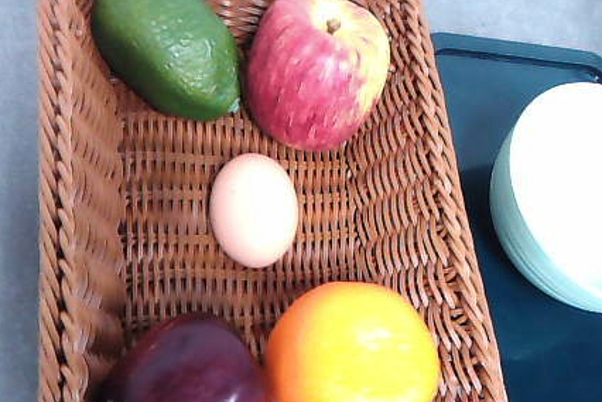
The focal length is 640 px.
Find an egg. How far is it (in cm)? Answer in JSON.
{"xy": [255, 210], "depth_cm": 30.4}
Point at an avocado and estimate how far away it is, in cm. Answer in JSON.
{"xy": [166, 41], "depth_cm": 30.2}
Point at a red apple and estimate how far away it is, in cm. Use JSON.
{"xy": [317, 65], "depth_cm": 30.2}
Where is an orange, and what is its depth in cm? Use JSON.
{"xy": [353, 365], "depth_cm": 26.7}
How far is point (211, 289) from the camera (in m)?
0.324
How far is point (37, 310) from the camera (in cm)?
30.8
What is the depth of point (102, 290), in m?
0.285
